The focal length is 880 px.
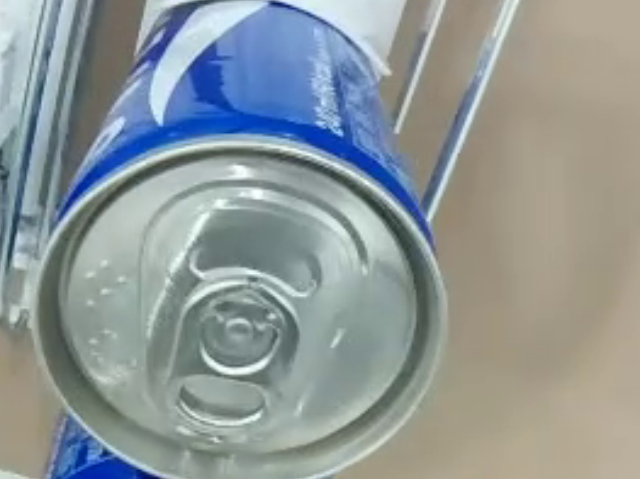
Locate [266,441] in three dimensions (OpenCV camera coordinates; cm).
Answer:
(-0.7, 2.7, 11.5)

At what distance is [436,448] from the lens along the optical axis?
30.1 cm

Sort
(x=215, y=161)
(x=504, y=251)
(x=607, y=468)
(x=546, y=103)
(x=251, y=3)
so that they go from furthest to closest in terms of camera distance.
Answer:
(x=607, y=468) > (x=504, y=251) > (x=546, y=103) > (x=251, y=3) > (x=215, y=161)

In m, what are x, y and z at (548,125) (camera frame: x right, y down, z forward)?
(0.066, -0.033, 0.248)

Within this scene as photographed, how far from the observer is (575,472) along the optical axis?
310mm

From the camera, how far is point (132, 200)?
0.101 m

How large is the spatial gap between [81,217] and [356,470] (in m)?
0.222

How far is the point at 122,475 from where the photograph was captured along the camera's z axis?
0.395 feet

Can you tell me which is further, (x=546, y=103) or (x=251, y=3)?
(x=546, y=103)

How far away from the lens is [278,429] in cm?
11.4

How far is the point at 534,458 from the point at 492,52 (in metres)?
0.150

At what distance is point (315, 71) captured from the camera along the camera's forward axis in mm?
124

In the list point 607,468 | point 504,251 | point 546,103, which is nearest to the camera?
point 546,103

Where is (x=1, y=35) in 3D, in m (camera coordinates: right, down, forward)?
(-0.081, -0.053, 0.213)

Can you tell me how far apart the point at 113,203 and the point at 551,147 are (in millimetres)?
177

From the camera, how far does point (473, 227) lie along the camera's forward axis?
262 mm

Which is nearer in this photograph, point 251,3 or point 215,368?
point 215,368

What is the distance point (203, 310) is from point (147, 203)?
15 mm

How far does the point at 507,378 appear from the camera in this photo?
0.948ft

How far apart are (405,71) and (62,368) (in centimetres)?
15.4

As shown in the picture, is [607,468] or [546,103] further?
[607,468]

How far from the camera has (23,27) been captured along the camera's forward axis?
218 millimetres

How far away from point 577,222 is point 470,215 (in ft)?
0.112
